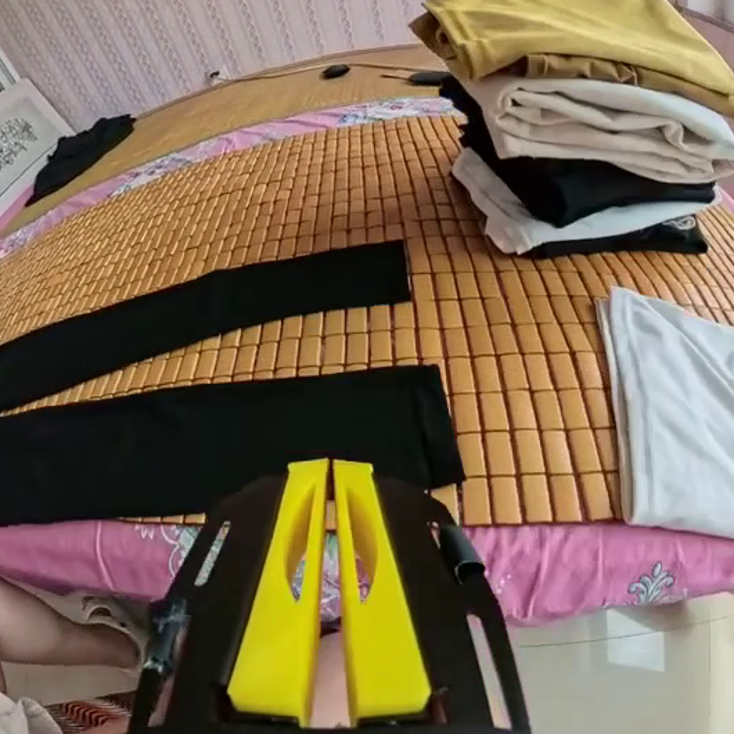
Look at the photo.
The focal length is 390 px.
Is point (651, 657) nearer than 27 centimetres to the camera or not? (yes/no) no
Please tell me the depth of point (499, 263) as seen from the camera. 48.7 centimetres
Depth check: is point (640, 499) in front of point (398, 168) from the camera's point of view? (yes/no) yes
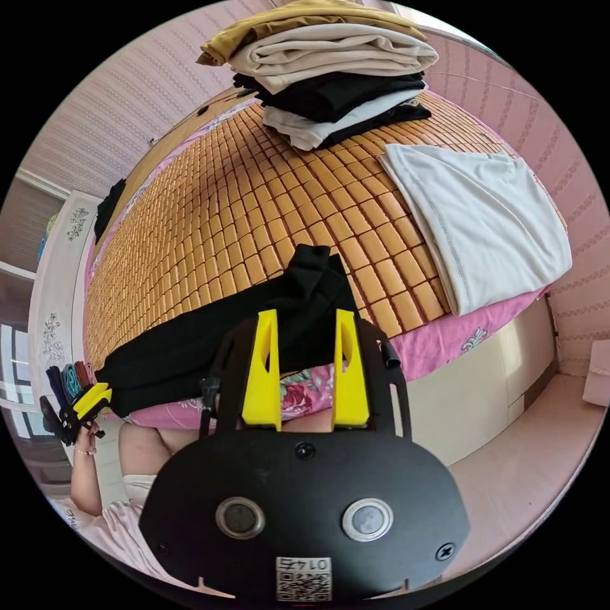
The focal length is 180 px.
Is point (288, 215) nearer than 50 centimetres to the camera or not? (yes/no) yes
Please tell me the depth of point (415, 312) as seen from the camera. 18.3 centimetres
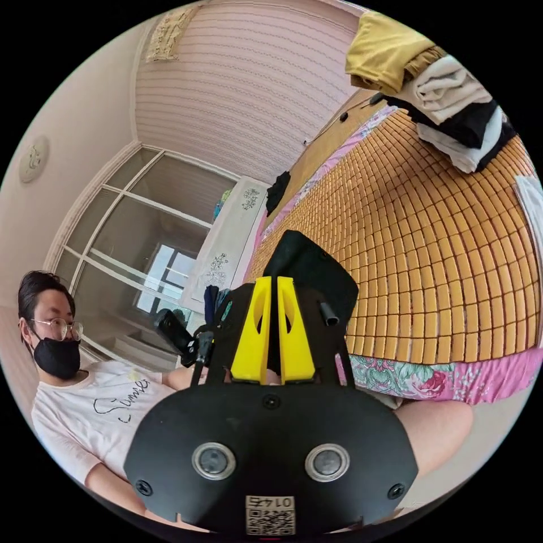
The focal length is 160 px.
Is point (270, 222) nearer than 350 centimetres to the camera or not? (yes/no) yes
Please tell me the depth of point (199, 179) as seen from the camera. 201.2 centimetres
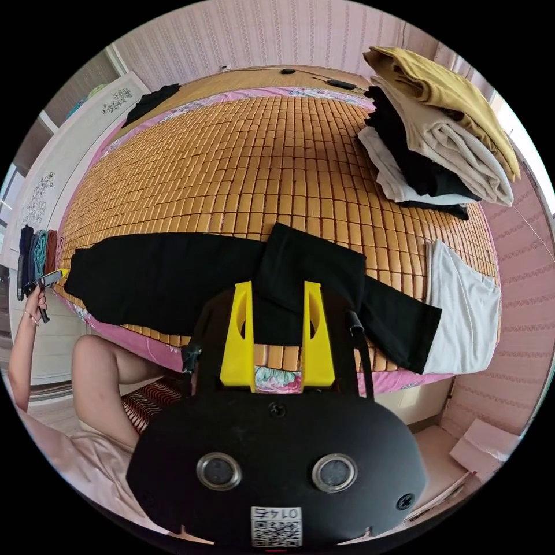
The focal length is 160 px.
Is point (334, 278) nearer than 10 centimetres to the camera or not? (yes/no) no
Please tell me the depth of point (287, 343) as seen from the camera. 24.8 centimetres
